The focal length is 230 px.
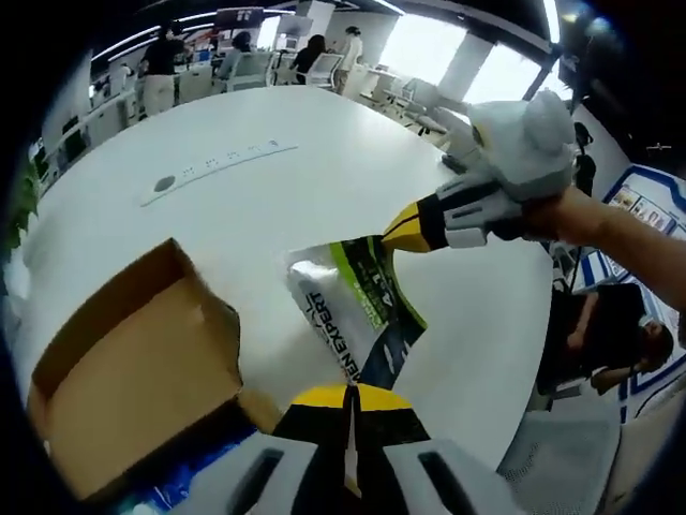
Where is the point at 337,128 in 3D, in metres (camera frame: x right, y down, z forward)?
(-0.041, -0.365, 0.453)

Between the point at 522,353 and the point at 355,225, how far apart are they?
12.14 inches

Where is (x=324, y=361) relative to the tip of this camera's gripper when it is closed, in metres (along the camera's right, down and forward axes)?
(-0.023, 0.020, 0.063)

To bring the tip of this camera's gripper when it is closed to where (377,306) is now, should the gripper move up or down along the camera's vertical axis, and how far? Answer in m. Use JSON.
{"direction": "up", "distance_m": 0.029}

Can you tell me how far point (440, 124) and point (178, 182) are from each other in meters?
2.72

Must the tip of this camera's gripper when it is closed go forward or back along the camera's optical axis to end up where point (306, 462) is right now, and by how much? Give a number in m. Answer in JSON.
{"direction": "back", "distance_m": 0.080}

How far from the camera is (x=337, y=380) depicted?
18.2 cm

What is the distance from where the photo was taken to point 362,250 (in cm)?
19.4

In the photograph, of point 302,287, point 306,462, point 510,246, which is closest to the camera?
point 306,462

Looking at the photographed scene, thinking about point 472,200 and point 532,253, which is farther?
point 532,253

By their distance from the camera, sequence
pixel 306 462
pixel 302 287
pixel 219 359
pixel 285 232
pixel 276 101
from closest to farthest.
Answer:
1. pixel 306 462
2. pixel 219 359
3. pixel 302 287
4. pixel 285 232
5. pixel 276 101

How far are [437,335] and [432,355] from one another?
0.084 ft

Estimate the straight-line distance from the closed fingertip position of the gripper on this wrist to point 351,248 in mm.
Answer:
94

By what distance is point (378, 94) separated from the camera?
2.96 m

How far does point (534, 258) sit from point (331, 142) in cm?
53.7

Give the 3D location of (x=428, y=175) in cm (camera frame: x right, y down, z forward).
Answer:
(16.1, -22.7, 43.4)

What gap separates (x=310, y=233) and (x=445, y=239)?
6.05 inches

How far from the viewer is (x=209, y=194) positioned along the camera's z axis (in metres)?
0.25

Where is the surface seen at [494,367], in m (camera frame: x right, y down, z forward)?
(0.178, 0.110, 0.230)

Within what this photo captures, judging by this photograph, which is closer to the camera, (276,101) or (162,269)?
(162,269)

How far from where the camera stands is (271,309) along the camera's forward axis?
0.20 m

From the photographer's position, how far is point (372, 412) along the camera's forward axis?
76mm

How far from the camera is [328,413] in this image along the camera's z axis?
7.6 centimetres

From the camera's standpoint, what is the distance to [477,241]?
0.15 meters

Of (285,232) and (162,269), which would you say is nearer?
(162,269)

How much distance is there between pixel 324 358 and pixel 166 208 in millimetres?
285

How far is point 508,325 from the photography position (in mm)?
274
